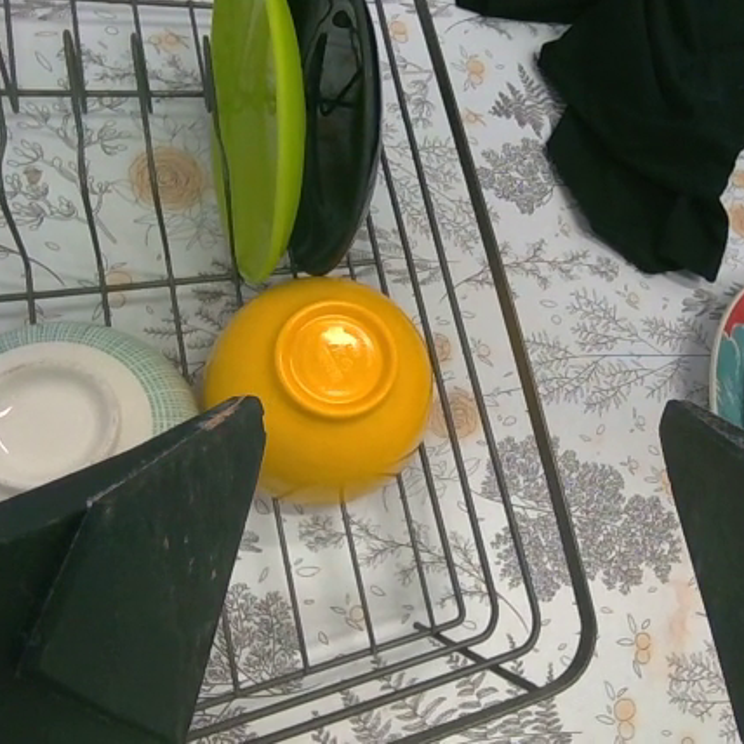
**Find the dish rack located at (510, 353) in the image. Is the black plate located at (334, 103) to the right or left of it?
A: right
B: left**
B

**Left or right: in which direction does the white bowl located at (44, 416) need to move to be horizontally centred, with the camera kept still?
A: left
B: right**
B

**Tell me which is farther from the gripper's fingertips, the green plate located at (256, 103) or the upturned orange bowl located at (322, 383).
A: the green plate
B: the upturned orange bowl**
A

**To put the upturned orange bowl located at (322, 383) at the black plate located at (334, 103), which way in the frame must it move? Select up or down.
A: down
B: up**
B

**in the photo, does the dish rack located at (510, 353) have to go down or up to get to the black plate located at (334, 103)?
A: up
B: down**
A

